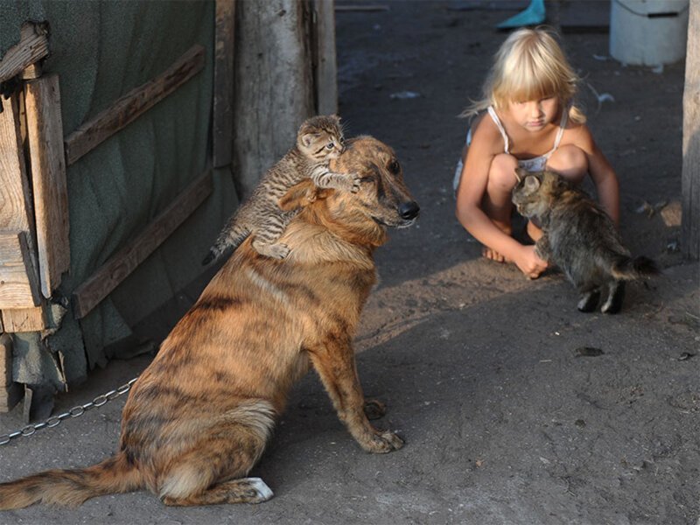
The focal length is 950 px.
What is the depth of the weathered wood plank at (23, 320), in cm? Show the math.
Edge pixels: (2, 323), (46, 317)
True size ~ 21.5 cm
Size in the image = sqrt((46 - 2)**2 + (323 - 317)**2) = 44 px
Distance from the camera = focal length * true size / size in the image = 950 * 21.5 / 44 = 464.2 cm
